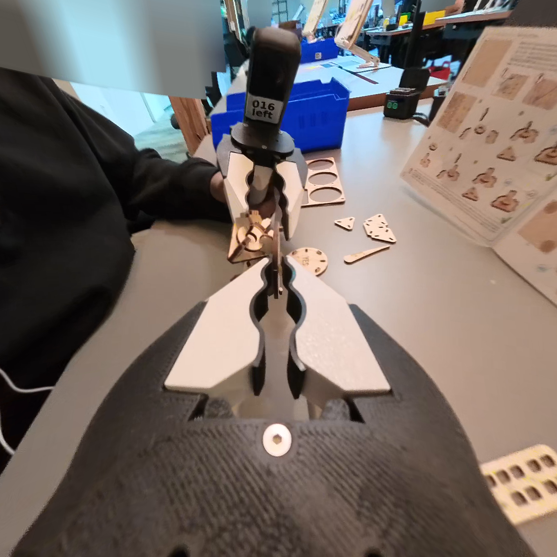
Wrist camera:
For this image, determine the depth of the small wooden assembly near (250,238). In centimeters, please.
13.9 cm
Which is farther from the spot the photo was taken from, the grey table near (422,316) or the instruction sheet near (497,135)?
the instruction sheet
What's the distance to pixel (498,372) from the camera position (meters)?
0.179 m
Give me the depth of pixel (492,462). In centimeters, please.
14.3 cm
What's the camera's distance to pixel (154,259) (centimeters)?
33.4 cm
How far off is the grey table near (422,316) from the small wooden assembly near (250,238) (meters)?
0.182 m
